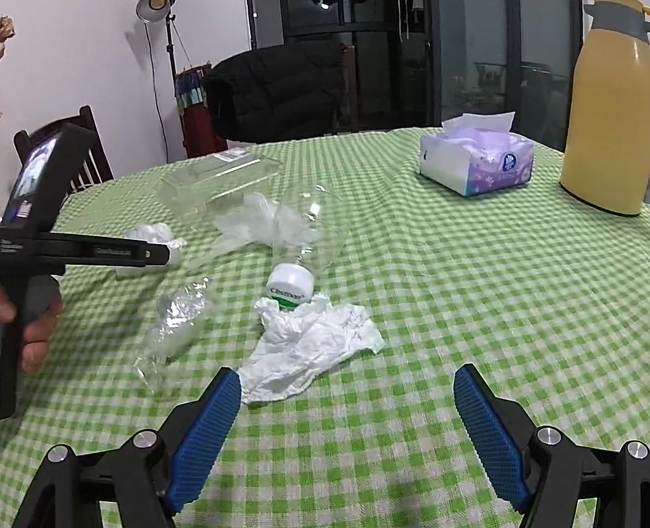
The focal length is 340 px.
> Is the point at (451, 300) or is the point at (158, 385) the farther one from the camera?
the point at (451, 300)
> Tell me the distance from the viewpoint to the point at (515, 175).
about 37 cm
> Which is at less depth: the point at (589, 453) or the point at (211, 62)?
the point at (589, 453)
